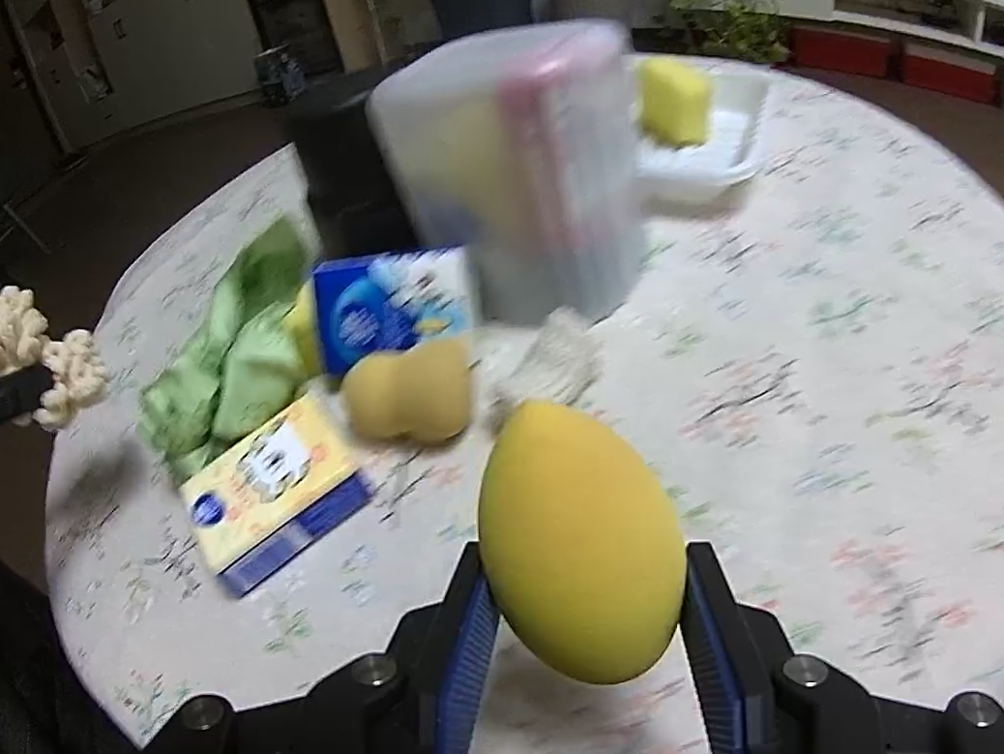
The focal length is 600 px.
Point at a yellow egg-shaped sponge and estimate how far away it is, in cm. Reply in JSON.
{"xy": [581, 543], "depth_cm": 8.9}
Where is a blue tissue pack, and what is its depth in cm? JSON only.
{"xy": [388, 299], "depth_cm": 23.9}
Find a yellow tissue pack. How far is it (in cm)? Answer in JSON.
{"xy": [285, 482], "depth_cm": 20.1}
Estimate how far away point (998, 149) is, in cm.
126.6
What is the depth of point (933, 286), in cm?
26.4
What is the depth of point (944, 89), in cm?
150.7
